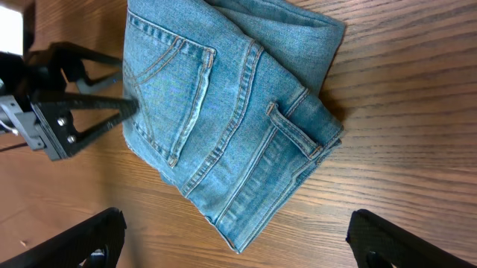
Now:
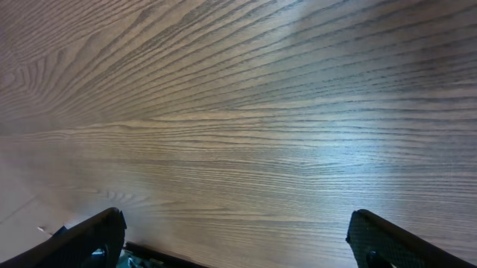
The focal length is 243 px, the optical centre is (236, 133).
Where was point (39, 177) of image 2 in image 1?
[35, 189]
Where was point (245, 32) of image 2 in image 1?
hidden
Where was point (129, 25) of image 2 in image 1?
hidden
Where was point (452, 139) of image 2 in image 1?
[450, 218]
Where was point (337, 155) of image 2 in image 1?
[340, 216]
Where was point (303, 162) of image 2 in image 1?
[306, 217]
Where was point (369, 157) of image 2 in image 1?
hidden
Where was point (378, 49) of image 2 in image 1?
[386, 129]
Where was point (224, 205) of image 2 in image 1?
[222, 246]
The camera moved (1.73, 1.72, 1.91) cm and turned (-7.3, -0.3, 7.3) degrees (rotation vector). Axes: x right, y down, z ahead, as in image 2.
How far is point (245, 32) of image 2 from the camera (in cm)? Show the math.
Match in image 1: hidden, so can't triangulate
Depth ≈ 21.2 cm
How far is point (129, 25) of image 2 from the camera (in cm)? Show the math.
Match in image 1: hidden, so can't triangulate
Depth ≈ 26.2 cm
